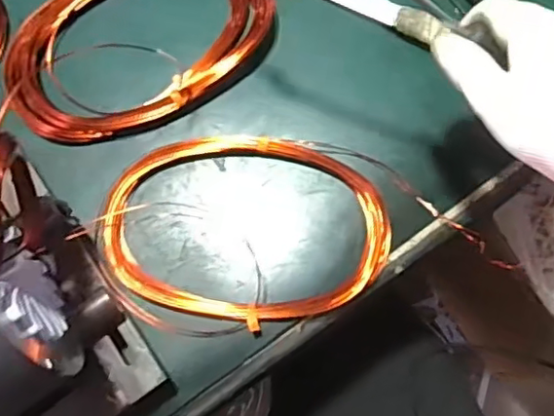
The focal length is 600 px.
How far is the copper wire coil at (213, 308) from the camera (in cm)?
44.5
